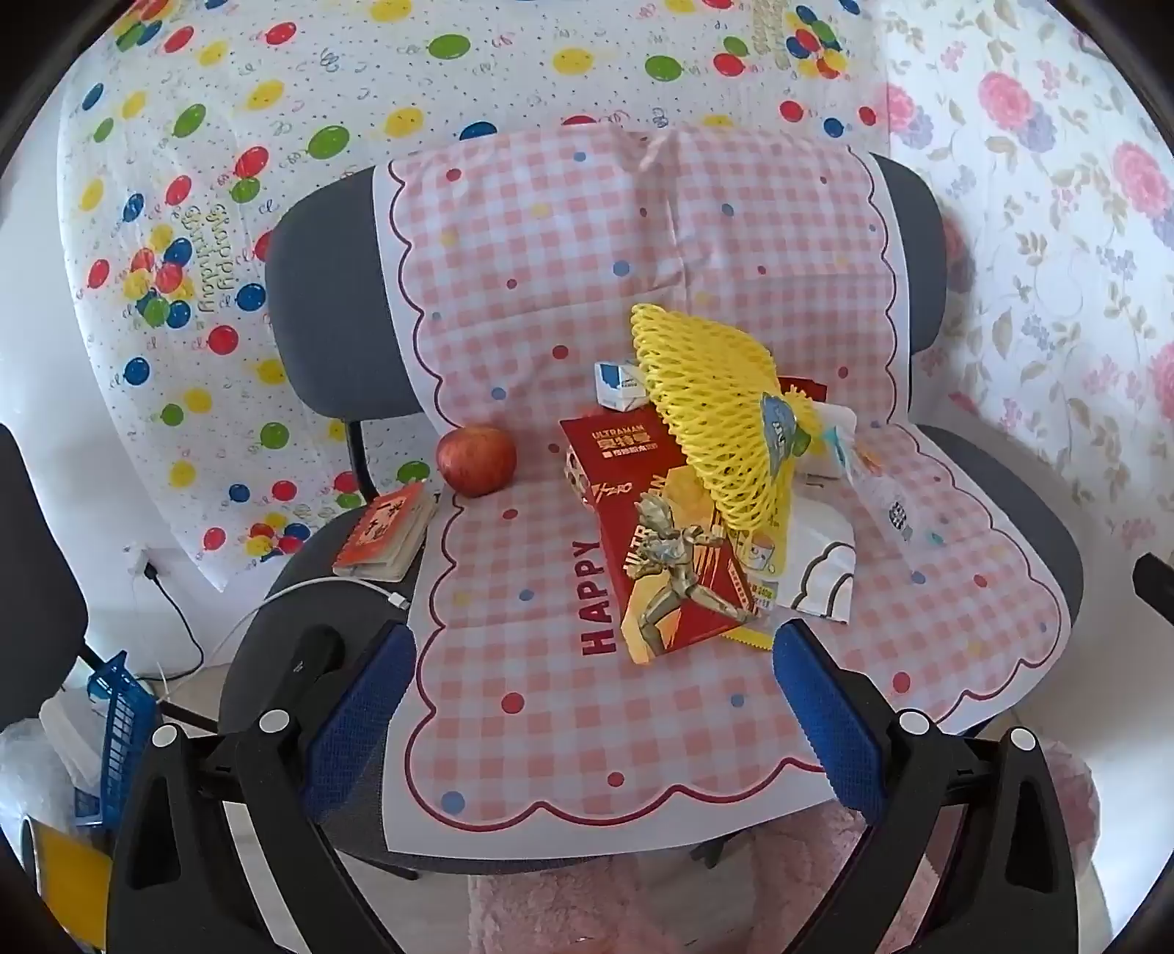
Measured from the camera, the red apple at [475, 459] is 42.7 cm away.
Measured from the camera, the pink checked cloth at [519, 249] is 36.7 cm away.
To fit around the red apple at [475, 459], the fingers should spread 8.0 cm.
